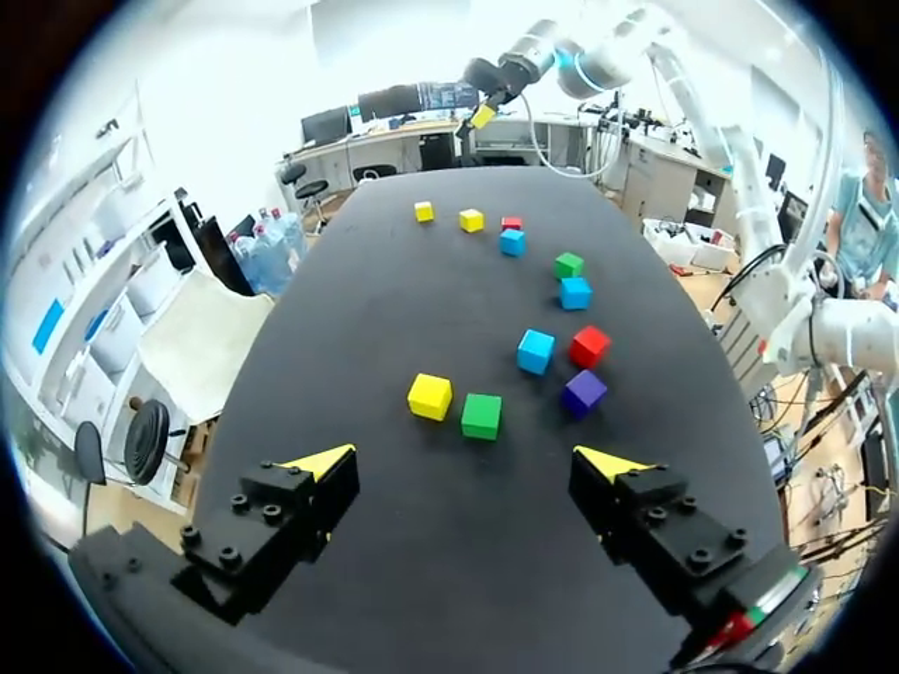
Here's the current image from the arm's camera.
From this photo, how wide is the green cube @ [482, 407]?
3 cm.

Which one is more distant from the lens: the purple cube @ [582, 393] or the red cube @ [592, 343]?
The red cube.

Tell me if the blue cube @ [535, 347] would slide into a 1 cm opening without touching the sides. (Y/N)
N.

